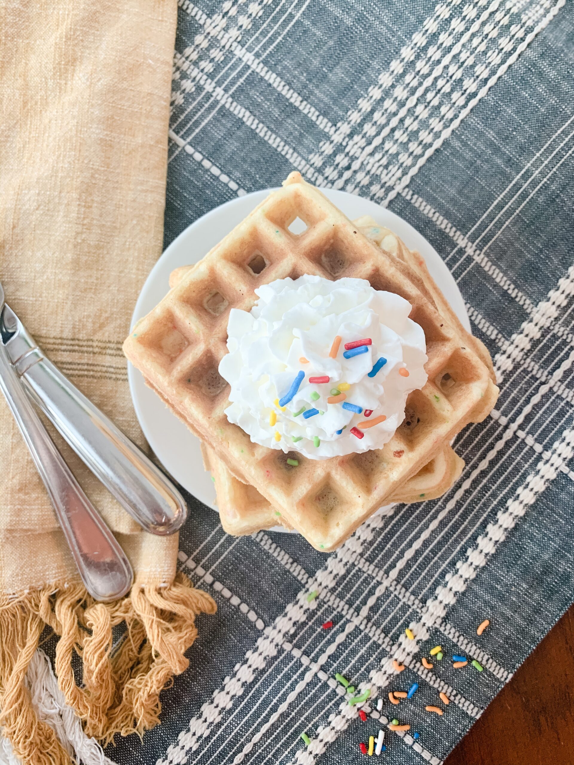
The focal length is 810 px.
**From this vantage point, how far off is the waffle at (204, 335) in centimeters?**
35.7 cm or so.

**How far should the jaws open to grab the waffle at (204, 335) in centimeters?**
About 11.8 cm.

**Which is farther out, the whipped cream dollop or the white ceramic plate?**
The farther one is the white ceramic plate.

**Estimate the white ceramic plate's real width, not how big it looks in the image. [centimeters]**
Roughly 16.4 cm.

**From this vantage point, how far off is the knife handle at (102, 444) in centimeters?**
I'd say 41.7 cm.

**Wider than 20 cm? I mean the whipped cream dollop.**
No

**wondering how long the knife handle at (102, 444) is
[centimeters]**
That's around 13.0 cm.

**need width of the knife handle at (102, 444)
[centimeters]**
Around 2.5 cm, I'd say.

